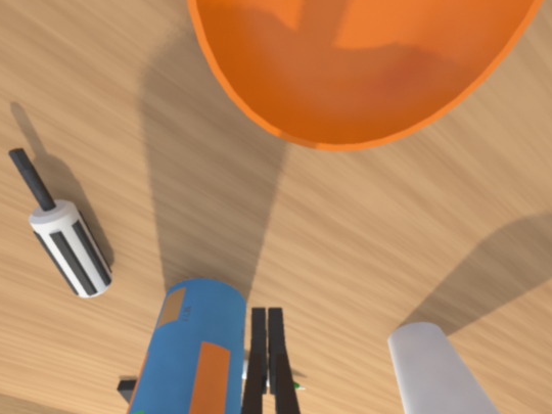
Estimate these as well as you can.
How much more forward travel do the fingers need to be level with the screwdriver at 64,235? 5.1 cm.
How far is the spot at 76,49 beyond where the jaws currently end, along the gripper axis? 6.9 cm.
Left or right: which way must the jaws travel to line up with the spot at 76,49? Left.
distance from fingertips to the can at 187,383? 6.3 cm.
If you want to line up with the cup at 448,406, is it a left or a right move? Right.
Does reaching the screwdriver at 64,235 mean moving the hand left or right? Left.
